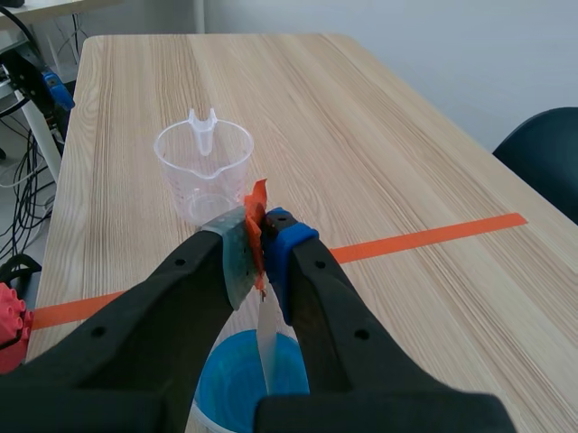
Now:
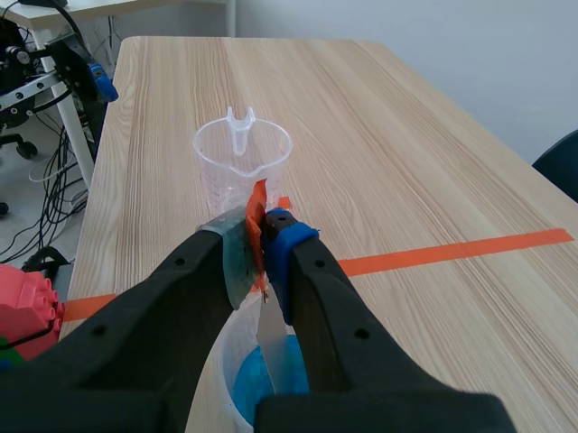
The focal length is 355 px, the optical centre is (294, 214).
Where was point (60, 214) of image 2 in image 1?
[34, 218]
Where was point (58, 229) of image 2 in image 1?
[32, 234]
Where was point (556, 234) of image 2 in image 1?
[511, 219]
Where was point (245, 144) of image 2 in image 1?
[210, 145]
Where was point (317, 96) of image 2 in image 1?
[284, 92]
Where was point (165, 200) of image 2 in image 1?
[132, 204]
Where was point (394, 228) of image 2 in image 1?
[358, 221]
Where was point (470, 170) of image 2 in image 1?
[433, 161]
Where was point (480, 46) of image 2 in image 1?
[444, 36]
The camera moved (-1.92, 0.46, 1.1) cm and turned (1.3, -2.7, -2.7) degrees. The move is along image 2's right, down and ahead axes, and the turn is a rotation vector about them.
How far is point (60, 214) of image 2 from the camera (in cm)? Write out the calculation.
Same point in image 1: (34, 218)
Lens distortion: small
With the camera's turn undone = (34, 218) rotated by (-1.3, 2.7, 2.7) degrees = (59, 214)
Parallax in x = 59 - 60 = -1 px, too small to triangulate
Estimated depth ≈ 144.0 cm
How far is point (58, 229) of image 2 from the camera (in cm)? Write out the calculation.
Same point in image 1: (32, 234)
Lens distortion: small
With the camera's turn undone = (32, 234) rotated by (-1.3, 2.7, 2.7) degrees = (56, 230)
Parallax in x = 56 - 58 = -2 px, too small to triangulate
Estimated depth ≈ 140.6 cm
